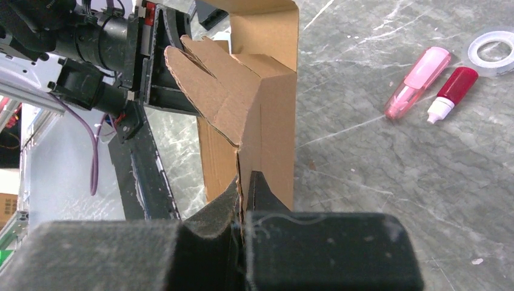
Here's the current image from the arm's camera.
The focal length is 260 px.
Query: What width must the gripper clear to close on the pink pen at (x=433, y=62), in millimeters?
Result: I'd say 24 millimeters.
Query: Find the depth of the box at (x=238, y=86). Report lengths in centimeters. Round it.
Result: The box at (x=238, y=86) sits about 15 centimeters away.
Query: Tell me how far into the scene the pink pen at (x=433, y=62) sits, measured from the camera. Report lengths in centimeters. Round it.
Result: 27 centimeters, roughly.
